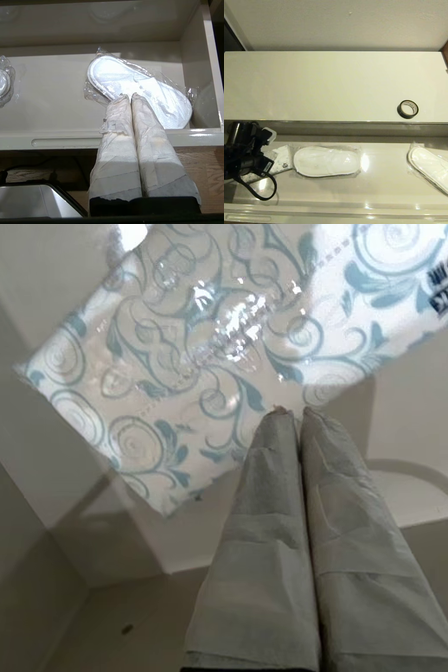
I want to know how far pixel <117, 233> is from the camera. Use cm.
24.9 cm
camera to the white tissue pack at <253, 302> distance pls
Use cm.
21.2 cm
What's the camera's distance to pixel <116, 513>? Use cm.
33.6 cm
what depth is pixel <132, 391> at
Use cm.
24.5 cm
Range to pixel <87, 553>? Use cm.
36.0 cm
Under 50 cm from the camera, pixel <193, 428>?
yep
